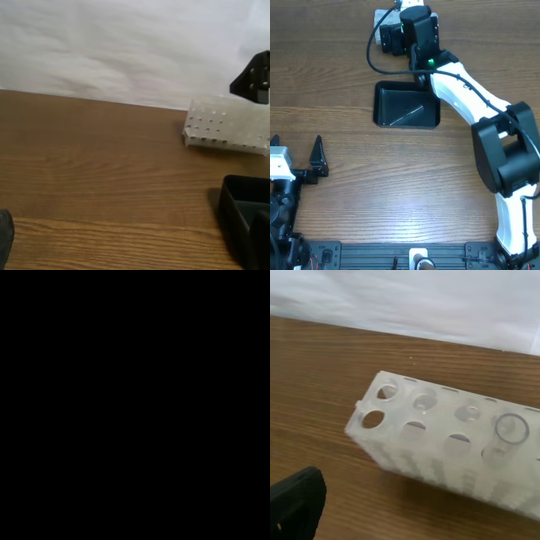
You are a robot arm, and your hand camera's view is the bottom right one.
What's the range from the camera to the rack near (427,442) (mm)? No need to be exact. The camera is 164 mm from the rack near (427,442).
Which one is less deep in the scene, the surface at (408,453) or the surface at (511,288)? Should be the surface at (408,453).
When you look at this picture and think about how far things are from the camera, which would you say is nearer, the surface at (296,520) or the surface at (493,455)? The surface at (296,520), it seems.
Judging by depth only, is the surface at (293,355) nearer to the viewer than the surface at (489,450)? No.
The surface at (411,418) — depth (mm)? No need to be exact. Its depth is about 171 mm.
